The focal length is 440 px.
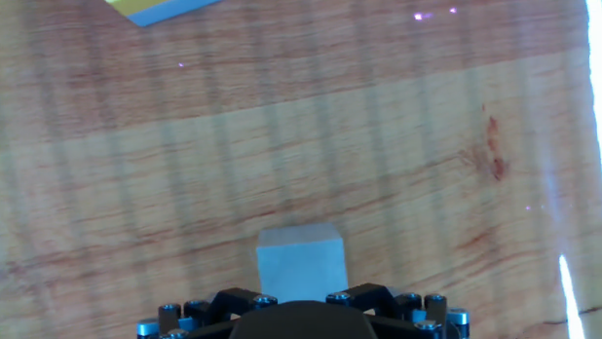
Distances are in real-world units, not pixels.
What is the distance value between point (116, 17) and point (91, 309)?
8.87 inches

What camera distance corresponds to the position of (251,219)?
0.35m

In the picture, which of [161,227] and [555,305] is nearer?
[161,227]

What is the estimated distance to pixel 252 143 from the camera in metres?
0.34

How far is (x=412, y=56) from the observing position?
34.6 centimetres

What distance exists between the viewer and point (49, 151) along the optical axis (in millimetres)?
336

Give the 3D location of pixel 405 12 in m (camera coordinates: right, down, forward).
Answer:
(0.081, -0.122, 0.343)

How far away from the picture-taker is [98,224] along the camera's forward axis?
34.2 centimetres

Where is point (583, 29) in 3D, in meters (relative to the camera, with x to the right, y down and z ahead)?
(0.226, -0.112, 0.352)

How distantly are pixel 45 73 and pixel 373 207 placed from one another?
0.27m

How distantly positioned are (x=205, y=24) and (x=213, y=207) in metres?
0.14

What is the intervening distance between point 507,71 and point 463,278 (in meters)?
0.17

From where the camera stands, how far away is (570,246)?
36.6cm

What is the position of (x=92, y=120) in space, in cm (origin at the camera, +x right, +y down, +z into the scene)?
(-15.8, -3.7, 33.6)

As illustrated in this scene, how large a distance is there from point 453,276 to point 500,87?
0.517ft

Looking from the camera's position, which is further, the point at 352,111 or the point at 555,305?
the point at 555,305

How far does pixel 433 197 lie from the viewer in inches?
14.02

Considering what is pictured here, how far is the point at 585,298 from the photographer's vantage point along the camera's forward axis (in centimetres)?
37.0

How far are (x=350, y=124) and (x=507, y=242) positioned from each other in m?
0.16

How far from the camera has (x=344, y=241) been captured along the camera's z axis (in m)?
0.35
